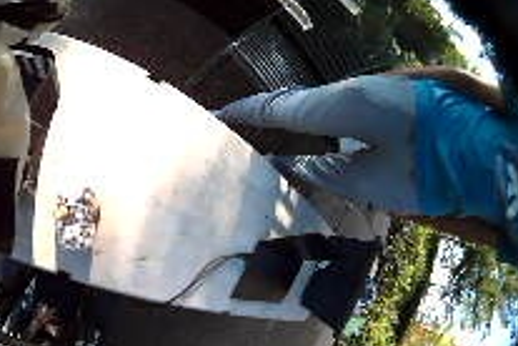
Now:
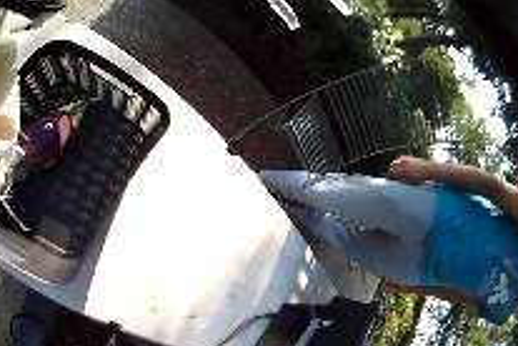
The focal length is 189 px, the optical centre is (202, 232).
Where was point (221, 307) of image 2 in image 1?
[174, 246]
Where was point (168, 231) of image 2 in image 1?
[94, 167]
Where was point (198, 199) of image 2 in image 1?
[121, 129]
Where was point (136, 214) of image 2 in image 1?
[59, 156]
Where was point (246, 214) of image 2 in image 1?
[184, 138]
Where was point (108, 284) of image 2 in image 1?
[47, 230]
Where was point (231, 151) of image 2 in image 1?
[154, 77]
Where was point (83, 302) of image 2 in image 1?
[31, 251]
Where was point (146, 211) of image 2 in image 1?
[68, 151]
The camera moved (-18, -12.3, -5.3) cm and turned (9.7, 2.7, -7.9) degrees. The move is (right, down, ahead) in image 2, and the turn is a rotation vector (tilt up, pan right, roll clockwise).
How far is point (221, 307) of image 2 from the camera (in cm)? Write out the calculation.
In image 1: (174, 246)
Lens distortion: small
With the camera's turn undone = (174, 246) rotated by (-9.7, -2.7, 7.9) degrees = (160, 274)
Parallax in x = 160 - 221 = -61 px
Pixels from centre = 160 - 202 = -42 px
Depth = (focal length × move right - pixels from centre × move ahead) / parallax = (189 × (-18) - (-42) × (-5.3)) / (-61) = (-3402 - 222.6) / (-61) = -3624.6 / (-61) = 59.4 cm
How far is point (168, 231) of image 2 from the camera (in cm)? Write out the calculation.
In image 1: (94, 167)
Lens distortion: too large to triangulate
Estimated depth ≈ 47.2 cm
